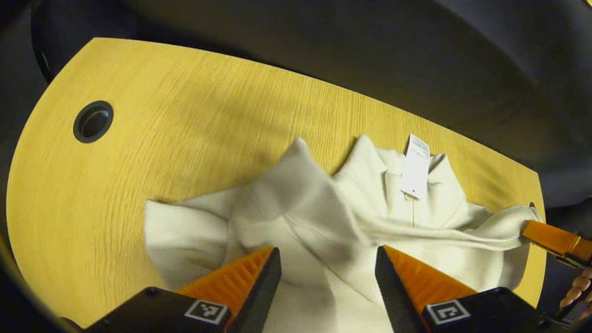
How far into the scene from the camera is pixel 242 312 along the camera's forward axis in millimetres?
74

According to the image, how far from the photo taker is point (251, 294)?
0.089m

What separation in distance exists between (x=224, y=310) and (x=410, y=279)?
85mm

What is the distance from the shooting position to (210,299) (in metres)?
0.082

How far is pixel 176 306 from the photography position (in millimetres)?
67

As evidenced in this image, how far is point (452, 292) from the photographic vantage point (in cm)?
7.2

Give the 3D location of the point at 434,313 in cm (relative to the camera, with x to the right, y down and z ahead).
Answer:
(4.6, 6.2, 5.7)

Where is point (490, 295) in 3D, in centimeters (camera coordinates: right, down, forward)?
(7.5, 6.3, 5.5)

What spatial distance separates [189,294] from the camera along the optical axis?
0.083m

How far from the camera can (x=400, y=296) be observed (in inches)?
3.31

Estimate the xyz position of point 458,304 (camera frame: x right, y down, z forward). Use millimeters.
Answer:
(59, 62, 58)

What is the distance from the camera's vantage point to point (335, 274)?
0.562 ft

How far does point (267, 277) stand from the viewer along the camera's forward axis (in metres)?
0.111
